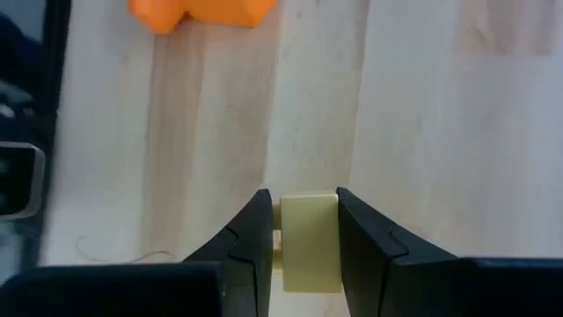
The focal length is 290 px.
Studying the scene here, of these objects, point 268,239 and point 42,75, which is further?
point 42,75

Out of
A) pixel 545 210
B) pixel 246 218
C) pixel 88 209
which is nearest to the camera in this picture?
pixel 246 218

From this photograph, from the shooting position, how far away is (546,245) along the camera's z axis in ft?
0.442

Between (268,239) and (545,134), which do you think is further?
(545,134)

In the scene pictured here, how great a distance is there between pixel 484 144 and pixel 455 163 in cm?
1.6

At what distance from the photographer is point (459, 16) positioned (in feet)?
0.470

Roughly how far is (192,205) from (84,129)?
3.44 inches

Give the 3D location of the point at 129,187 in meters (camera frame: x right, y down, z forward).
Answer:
(-0.092, 0.019, 0.174)

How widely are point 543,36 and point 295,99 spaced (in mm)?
123

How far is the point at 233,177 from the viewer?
16.3cm

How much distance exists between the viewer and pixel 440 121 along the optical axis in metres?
0.144

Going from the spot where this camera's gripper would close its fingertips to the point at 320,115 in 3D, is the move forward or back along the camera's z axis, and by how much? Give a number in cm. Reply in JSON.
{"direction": "forward", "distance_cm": 4.6}

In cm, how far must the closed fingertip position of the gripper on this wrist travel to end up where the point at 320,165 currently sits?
4.8

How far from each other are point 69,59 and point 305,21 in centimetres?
15.3

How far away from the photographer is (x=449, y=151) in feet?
0.469

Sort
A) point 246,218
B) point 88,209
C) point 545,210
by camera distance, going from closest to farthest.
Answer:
point 246,218 < point 545,210 < point 88,209

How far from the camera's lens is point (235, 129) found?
0.163 metres

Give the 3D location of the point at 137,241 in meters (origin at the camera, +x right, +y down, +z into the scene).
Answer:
(-0.086, 0.051, 0.172)

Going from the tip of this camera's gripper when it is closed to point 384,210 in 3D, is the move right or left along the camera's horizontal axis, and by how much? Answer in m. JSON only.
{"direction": "right", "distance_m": 0.044}

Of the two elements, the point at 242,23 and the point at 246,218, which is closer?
the point at 246,218

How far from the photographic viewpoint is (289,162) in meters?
0.157

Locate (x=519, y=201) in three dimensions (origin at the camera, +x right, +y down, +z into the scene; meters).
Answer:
(0.116, 0.021, 0.137)

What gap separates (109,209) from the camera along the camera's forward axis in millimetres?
176

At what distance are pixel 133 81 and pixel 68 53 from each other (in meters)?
0.052

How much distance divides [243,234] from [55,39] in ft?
0.664

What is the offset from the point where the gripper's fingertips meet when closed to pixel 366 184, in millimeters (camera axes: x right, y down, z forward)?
(35, -4, 41)

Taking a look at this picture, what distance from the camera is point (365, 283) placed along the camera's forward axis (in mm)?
72
